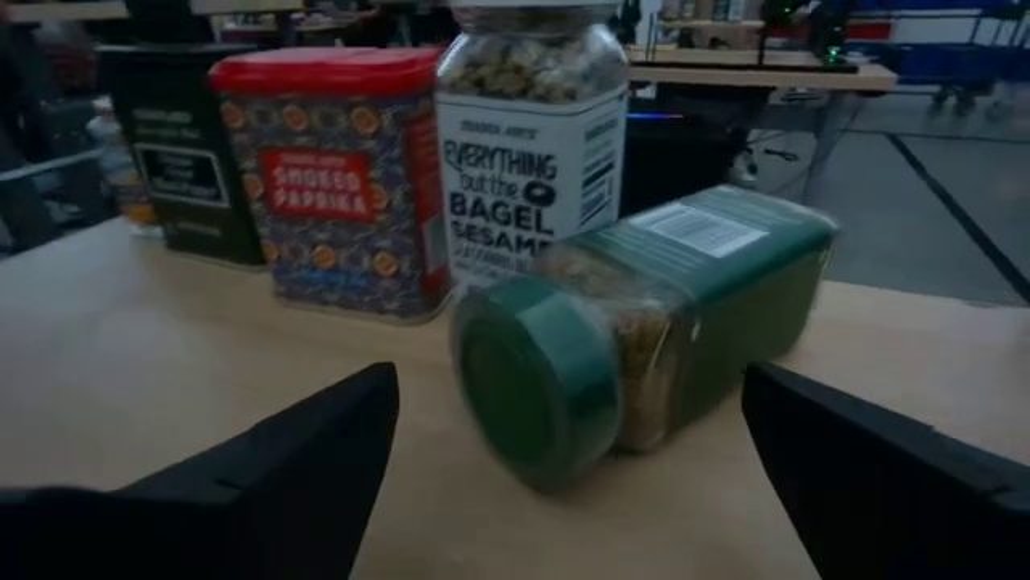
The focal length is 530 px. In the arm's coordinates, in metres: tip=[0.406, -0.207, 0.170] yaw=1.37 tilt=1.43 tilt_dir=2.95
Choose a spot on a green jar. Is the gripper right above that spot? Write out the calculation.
Green jar: at (646, 323)
Going straight down, the gripper lands at: (569, 382)
Error right in the image ≈ 0.017 m
Error up in the image ≈ 0.007 m
Image right, in the arm's axes = (cos(yaw), sin(yaw)) = (cos(1.37), sin(1.37)) = (0.199, 0.980)
Image up, in the arm's axes = (-sin(yaw), cos(yaw)) = (-0.980, 0.199)
Move = error right * image right + error up * image up = 0.017 * (0.199, 0.980) + 0.007 * (-0.980, 0.199) = (-0.003, 0.018) m
New position = tip + move = (0.406, -0.207) + (-0.003, 0.018) = (0.403, -0.189) m
Length of the move = sqrt((-0.003)^2 + 0.018^2) = 0.018 m
Lined up (within 0.02 m)? 0.018 < 0.02, so yes
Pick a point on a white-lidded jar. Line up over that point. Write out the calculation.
White-lidded jar: at (531, 145)
Going straight down, the gripper lands at: (569, 382)
Error right in the image ≈ -0.005 m
Error up in the image ≈ 0.043 m
Image right, in the arm's axes = (cos(yaw), sin(yaw)) = (cos(1.37), sin(1.37)) = (0.199, 0.980)
Image up, in the arm's axes = (-sin(yaw), cos(yaw)) = (-0.980, 0.199)
Move = error right * image right + error up * image up = -0.005 * (0.199, 0.980) + 0.043 * (-0.980, 0.199) = (-0.043, 0.004) m
New position = tip + move = (0.406, -0.207) + (-0.043, 0.004) = (0.363, -0.203) m
Length of the move = sqrt((-0.043)^2 + 0.004^2) = 0.043 m
Lined up already (within 0.02 m)? 0.043 >= 0.02, so no
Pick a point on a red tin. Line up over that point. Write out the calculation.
Red tin: at (330, 178)
Going straight down, the gripper lands at: (569, 382)
Error right in the image ≈ -0.066 m
Error up in the image ≈ 0.069 m
Image right, in the arm's axes = (cos(yaw), sin(yaw)) = (cos(1.37), sin(1.37)) = (0.199, 0.980)
Image up, in the arm's axes = (-sin(yaw), cos(yaw)) = (-0.980, 0.199)
Move = error right * image right + error up * image up = -0.066 * (0.199, 0.980) + 0.069 * (-0.980, 0.199) = (-0.081, -0.051) m
New position = tip + move = (0.406, -0.207) + (-0.081, -0.051) = (0.325, -0.258) m
Length of the move = sqrt((-0.081)^2 + (-0.051)^2) = 0.096 m
Lined up already (within 0.02 m)? 0.096 >= 0.02, so no
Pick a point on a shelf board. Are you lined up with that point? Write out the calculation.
Shelf board: at (161, 371)
Going straight down, the gripper lands at: (569, 382)
Error right in the image ≈ -0.121 m
Error up in the image ≈ 0.041 m
Image right, in the arm's axes = (cos(yaw), sin(yaw)) = (cos(1.37), sin(1.37)) = (0.199, 0.980)
Image up, in the arm's axes = (-sin(yaw), cos(yaw)) = (-0.980, 0.199)
Move = error right * image right + error up * image up = -0.121 * (0.199, 0.980) + 0.041 * (-0.980, 0.199) = (-0.064, -0.110) m
New position = tip + move = (0.406, -0.207) + (-0.064, -0.110) = (0.342, -0.317) m
Length of the move = sqrt((-0.064)^2 + (-0.110)^2) = 0.127 m
Lined up (within 0.02 m)? 0.127 >= 0.02, so no
